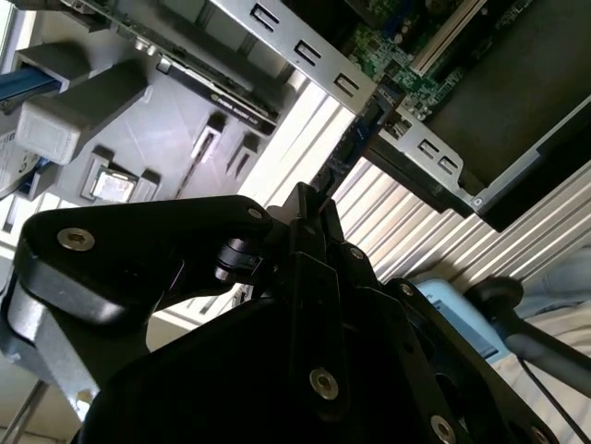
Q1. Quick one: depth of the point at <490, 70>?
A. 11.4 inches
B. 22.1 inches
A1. A

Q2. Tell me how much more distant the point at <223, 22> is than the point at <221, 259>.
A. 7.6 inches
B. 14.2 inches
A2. A

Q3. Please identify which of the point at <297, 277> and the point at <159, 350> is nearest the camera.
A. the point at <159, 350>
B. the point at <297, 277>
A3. A

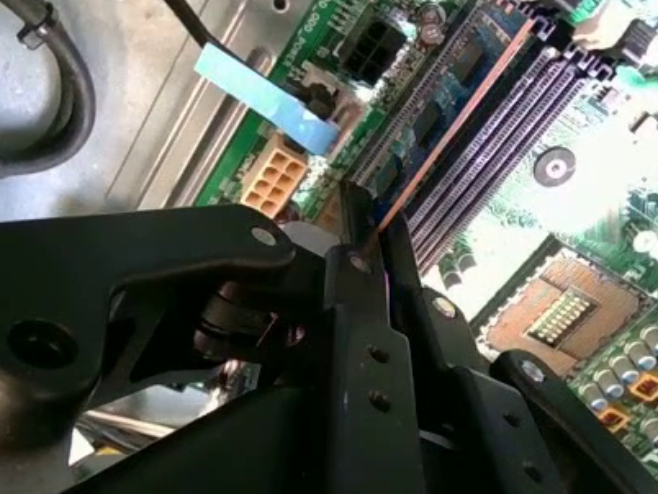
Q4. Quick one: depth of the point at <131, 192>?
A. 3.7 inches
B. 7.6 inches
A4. B

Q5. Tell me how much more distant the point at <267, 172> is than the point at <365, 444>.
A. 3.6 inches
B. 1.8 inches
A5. A

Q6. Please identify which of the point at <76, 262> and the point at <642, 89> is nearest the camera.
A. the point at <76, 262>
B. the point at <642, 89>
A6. A

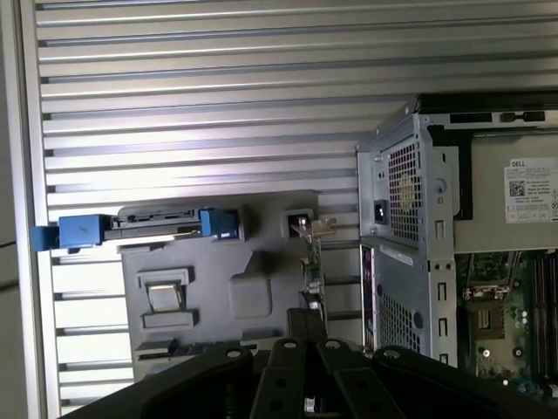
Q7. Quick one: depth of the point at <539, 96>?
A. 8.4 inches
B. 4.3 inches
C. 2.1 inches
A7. A

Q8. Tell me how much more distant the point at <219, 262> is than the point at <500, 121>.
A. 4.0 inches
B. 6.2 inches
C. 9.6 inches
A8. B

